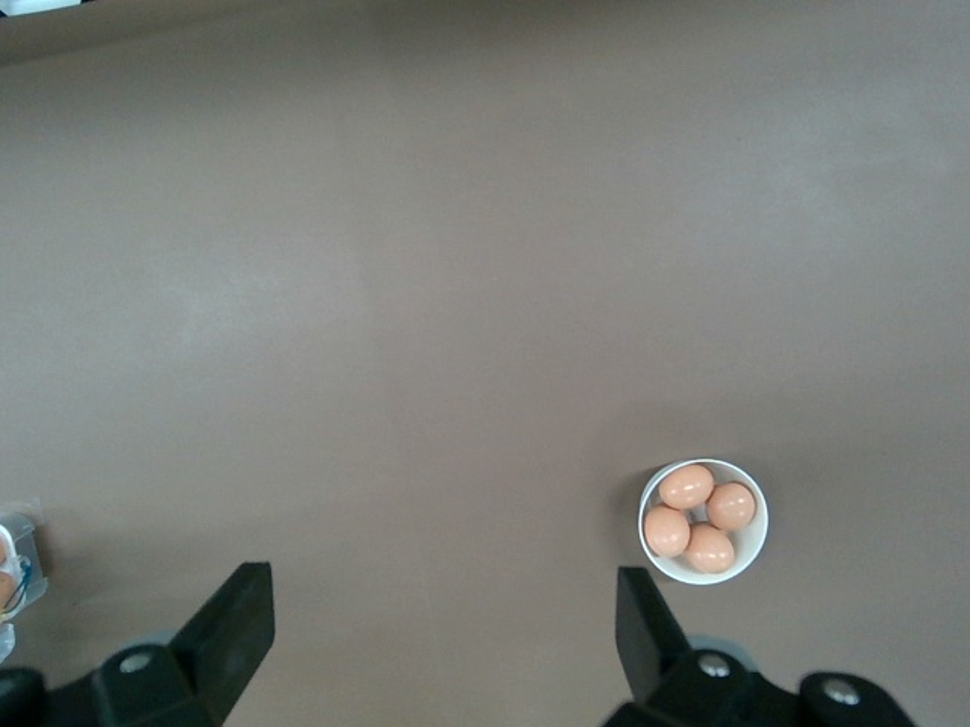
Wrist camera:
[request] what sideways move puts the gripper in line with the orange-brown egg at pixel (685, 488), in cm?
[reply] 19.5 cm to the right.
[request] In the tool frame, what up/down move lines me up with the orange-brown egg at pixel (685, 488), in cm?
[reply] 9.5 cm down.
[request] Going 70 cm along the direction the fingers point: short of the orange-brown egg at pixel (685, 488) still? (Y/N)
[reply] N.
